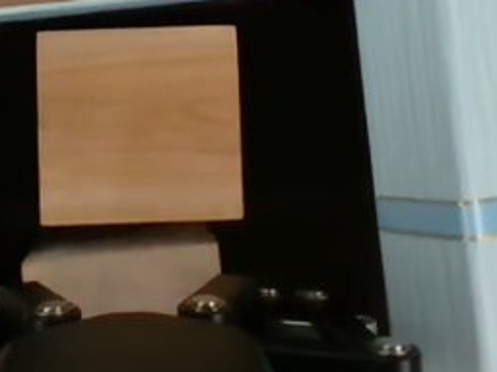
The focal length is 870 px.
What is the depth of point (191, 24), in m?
0.264
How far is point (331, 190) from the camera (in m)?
0.264
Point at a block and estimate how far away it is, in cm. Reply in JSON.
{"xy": [138, 86], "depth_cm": 26.0}
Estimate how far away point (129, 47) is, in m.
0.260
